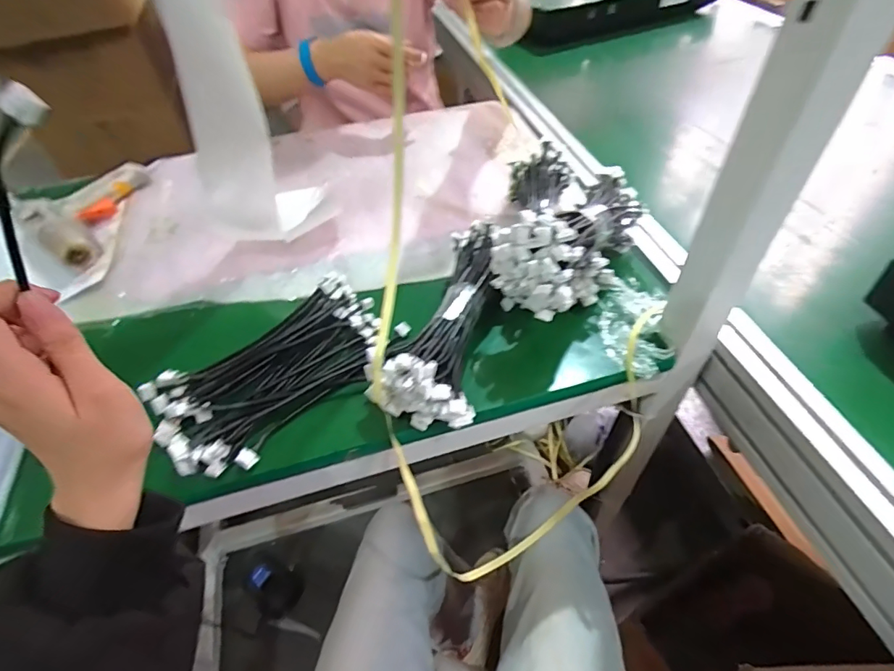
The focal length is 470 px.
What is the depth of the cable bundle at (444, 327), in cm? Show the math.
Endpoints: (477, 222), (450, 427)
Real size ≈ 19.6 cm
Size in the image = √((477 − 450)² + (427 − 222)²) = 207 px
Distance = focal length × real size / size in the image = 470 × 19.6 / 207 = 44.5 cm
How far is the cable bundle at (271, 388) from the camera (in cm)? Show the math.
Endpoints: (157, 446), (376, 318)
Real size ≈ 24.0 cm
Size in the image = √((376 − 157)² + (446 − 318)²) = 254 px
Distance = focal length × real size / size in the image = 470 × 24.0 / 254 = 44.4 cm
